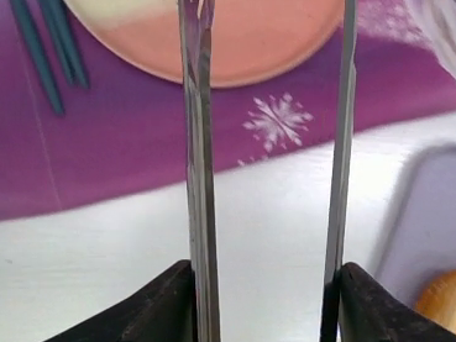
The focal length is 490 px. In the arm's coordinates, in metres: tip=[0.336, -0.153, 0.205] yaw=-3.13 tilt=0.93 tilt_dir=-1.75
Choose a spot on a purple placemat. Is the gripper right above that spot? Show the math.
Purple placemat: pixel (32, 163)
Where the gripper would land: (210, 244)
Offset right in the image: about -0.111 m
Offset up in the image: about 0.052 m
Image right, in the arm's axes = (cos(yaw), sin(yaw)) = (cos(-3.13), sin(-3.13)) = (-1.000, -0.012)
Image up, in the arm's axes = (-sin(yaw), cos(yaw)) = (0.012, -1.000)
Move = offset right * image right + offset up * image up = -0.111 * (-1.000, -0.012) + 0.052 * (0.012, -1.000) = (0.112, -0.051) m
New position = tip + move = (0.336, -0.153) + (0.112, -0.051) = (0.448, -0.204) m
Length of the move = sqrt(0.112^2 + (-0.051)^2) = 0.123 m
Lined up (within 0.02 m)? 0.123 >= 0.02, so no
